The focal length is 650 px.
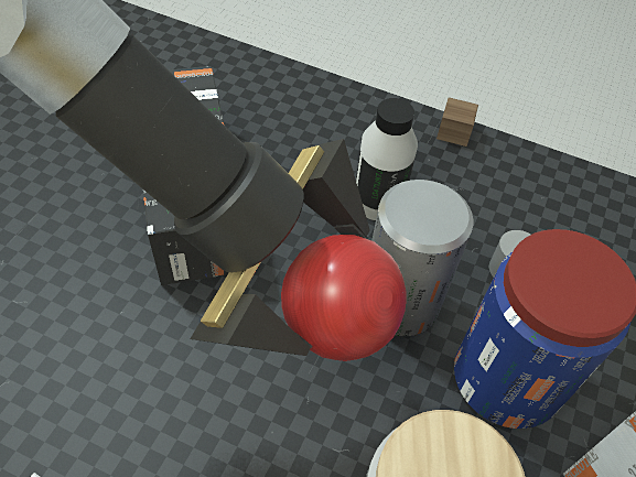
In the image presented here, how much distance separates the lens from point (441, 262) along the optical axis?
1.441 feet

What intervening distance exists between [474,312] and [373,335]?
0.708 ft

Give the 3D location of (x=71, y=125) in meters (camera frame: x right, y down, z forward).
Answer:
(-0.108, -0.049, 0.287)

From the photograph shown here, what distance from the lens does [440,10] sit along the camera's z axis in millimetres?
1988

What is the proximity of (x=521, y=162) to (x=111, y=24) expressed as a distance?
0.47 metres

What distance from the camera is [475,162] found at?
2.126ft

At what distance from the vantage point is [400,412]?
0.48 metres

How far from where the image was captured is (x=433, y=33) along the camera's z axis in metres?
1.92

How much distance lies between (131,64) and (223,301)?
12.0cm

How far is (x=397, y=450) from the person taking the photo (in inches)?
13.53

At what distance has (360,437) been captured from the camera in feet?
1.54

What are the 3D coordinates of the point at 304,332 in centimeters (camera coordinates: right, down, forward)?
(-0.7, 5.1, 35.5)

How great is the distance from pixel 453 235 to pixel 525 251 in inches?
1.97

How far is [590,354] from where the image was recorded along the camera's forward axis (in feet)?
1.26

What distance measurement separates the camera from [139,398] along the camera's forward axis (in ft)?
1.58

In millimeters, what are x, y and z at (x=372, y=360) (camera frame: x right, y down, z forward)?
(43, 97, 509)
